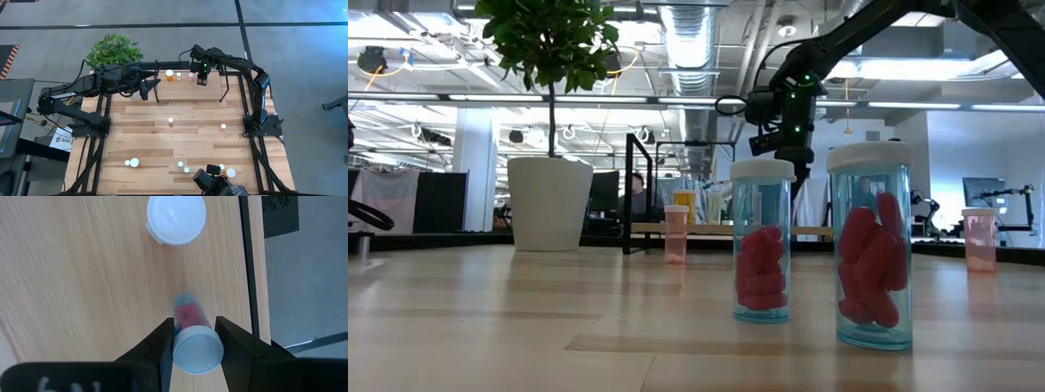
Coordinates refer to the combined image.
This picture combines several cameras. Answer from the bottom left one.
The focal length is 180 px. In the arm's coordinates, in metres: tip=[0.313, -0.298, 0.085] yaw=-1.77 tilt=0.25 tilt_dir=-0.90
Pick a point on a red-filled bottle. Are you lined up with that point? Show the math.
Red-filled bottle: pixel (193, 339)
Going straight down, the gripper lands at: (193, 323)
Offset right in the image ≈ -0.006 m
Offset up in the image ≈ 0.002 m
Image right, in the arm's axes = (cos(yaw), sin(yaw)) = (cos(-1.77), sin(-1.77)) = (-0.198, -0.980)
Image up, in the arm's axes = (-sin(yaw), cos(yaw)) = (0.980, -0.198)
Move = offset right · image right + offset up · image up = -0.006 · (-0.198, -0.980) + 0.002 · (0.980, -0.198) = (0.003, 0.005) m
Target = tip + move = (0.313, -0.298) + (0.003, 0.005) = (0.316, -0.293) m
Length of the move = √(0.003² + 0.005²) = 0.006 m
Lined up (within 0.02 m)? 0.006 < 0.02, so yes
